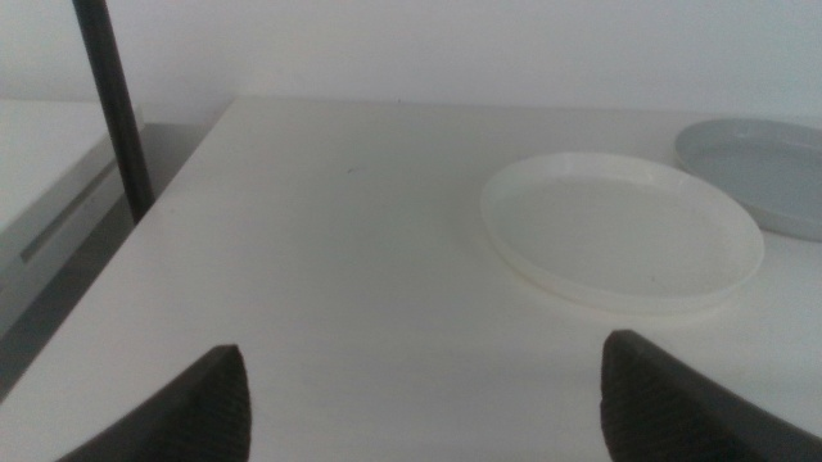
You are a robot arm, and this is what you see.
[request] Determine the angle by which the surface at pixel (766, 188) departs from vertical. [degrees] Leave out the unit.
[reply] 89
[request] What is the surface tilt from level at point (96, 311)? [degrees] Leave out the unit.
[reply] 0
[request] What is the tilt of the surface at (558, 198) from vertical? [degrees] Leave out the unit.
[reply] 89
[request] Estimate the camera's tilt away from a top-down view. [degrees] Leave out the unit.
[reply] 57
